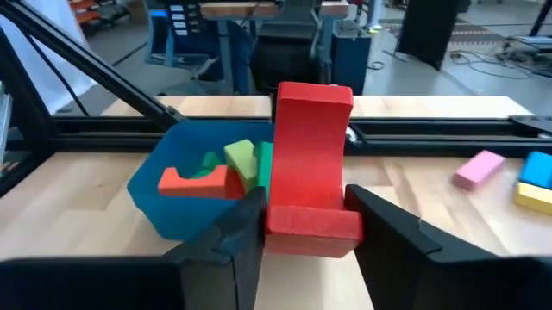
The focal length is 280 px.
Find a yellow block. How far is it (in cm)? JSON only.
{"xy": [533, 196], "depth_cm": 29.2}
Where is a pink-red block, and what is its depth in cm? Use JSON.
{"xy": [484, 164], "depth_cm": 33.4}
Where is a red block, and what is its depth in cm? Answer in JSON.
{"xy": [313, 228], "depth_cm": 8.1}
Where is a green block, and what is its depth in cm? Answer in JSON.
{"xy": [240, 159], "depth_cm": 27.7}
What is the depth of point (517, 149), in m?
0.360
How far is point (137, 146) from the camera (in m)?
0.400
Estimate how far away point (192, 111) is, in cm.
49.8
